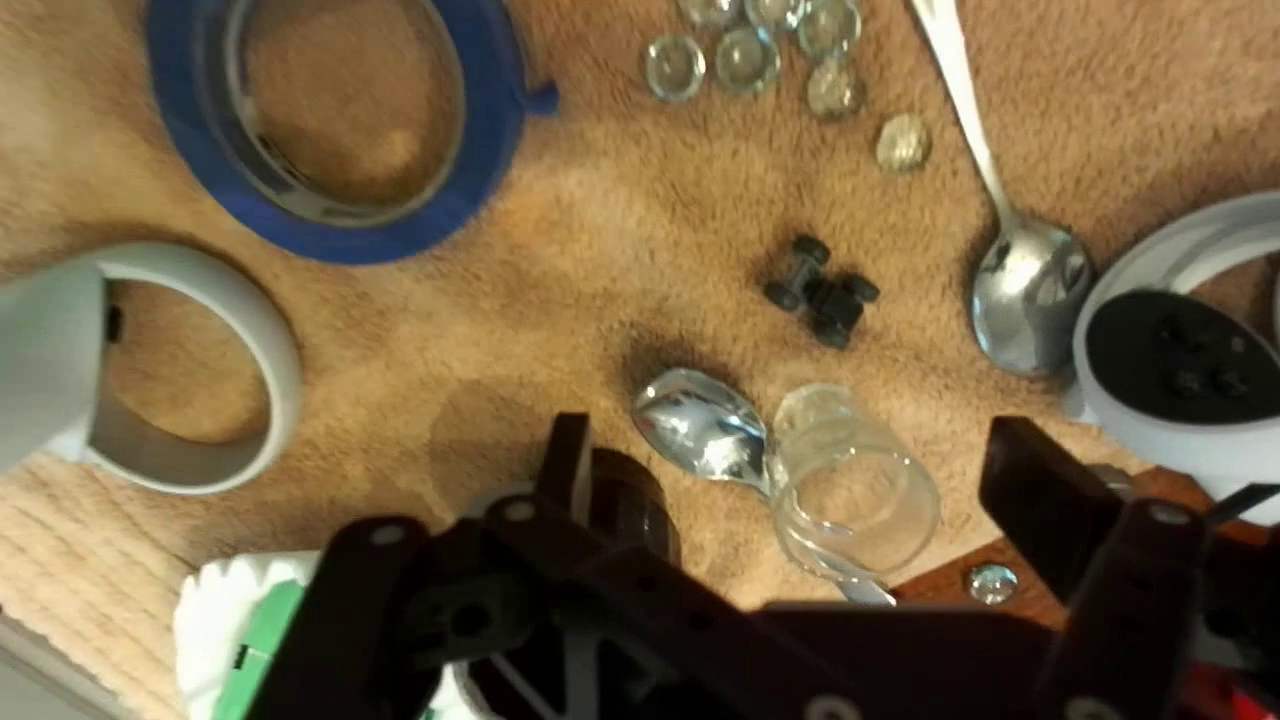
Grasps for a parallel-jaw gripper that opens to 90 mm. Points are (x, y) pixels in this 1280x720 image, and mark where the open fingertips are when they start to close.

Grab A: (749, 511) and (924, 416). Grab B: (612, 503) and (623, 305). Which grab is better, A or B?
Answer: A

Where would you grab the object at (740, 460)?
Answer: [[782, 561], [839, 359]]

